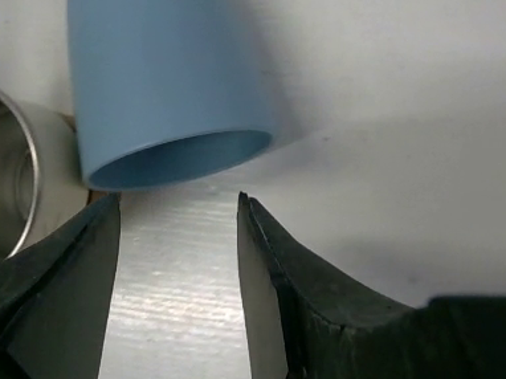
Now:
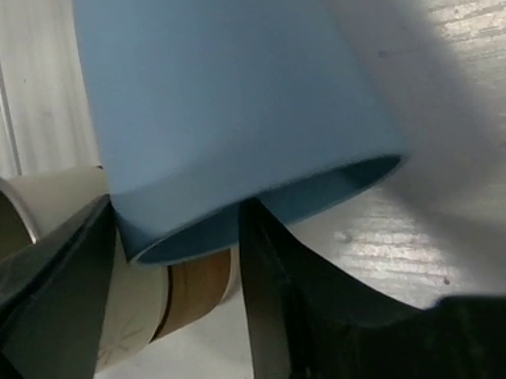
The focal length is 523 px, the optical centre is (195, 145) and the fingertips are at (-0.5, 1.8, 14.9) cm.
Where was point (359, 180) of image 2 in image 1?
[245, 151]
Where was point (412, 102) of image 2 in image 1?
[276, 106]
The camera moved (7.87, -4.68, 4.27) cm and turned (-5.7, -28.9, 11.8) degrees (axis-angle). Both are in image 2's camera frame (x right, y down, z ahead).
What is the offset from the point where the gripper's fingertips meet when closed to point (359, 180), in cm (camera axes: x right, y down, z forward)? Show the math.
In image 1: (245, 151)
Lens distortion: small
With the camera's turn undone = (245, 151) rotated by (5.7, 28.9, -11.8) degrees = (546, 50)
Disparity in x = 546 − 359 = 187 px
Pixels from centre = 546 − 195 = 351 px
Depth = (focal length × move right − pixels from centre × move ahead) / disparity = (523 × 7.87 − 351 × 4.27) / 187 = (4116.01 − 1498.77) / 187 = 2617.24 / 187 = 14.0 cm
Right of the camera = (x − centre x) × depth / focal length = (359 − 195) × 14.0 / 523 = 4.4 cm
Down from the camera = (y − centre y) × depth / focal length = (180 − 145) × 14.0 / 523 = 0.9 cm
Offset = (right, down, depth) − fingertips = (4.4, 0.9, 14.0) − (-0.5, 1.8, 14.9) = (4.9, -0.9, -0.9) cm
Would the fingertips close on that exact spot? maybe
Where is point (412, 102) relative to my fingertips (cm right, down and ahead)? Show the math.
In image 1: (276, 106)
Lens distortion: small
With the camera's turn undone = (276, 106) rotated by (5.7, 28.9, -11.8) degrees = (581, -16)
Disparity in x = 581 − 412 = 169 px
Pixels from centre = 581 − 195 = 386 px
Depth = (focal length × move right − pixels from centre × move ahead) / disparity = (523 × 7.87 − 386 × 4.27) / 169 = (4116.01 − 1648.22) / 169 = 2467.79 / 169 = 14.6 cm
Right of the camera = (x − centre x) × depth / focal length = (412 − 195) × 14.6 / 523 = 6.1 cm
Down from the camera = (y − centre y) × depth / focal length = (102 − 145) × 14.6 / 523 = -1.2 cm
Offset = (right, down, depth) − fingertips = (6.1, -1.2, 14.6) − (-0.5, 1.8, 14.9) = (6.6, -3.0, -0.3) cm
Would the fingertips close on that exact spot? no
